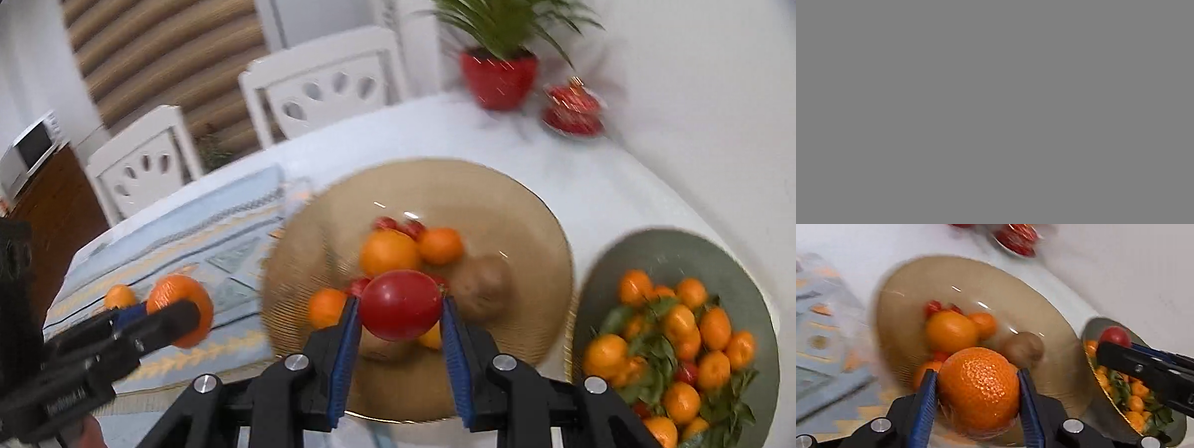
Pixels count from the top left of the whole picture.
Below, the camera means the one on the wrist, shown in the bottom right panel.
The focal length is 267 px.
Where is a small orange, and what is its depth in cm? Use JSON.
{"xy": [979, 395], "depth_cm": 9.8}
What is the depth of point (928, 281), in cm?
34.1
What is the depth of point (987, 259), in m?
0.579
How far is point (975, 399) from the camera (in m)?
0.098
